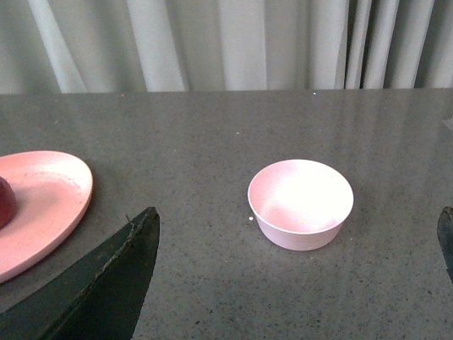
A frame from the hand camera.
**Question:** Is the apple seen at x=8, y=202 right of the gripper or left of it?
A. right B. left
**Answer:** B.

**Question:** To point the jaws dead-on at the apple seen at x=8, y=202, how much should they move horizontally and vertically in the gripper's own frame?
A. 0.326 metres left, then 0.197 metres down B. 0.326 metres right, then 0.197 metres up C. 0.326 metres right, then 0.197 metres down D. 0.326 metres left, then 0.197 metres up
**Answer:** A.

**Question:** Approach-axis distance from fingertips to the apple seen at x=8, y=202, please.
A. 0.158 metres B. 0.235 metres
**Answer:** B.

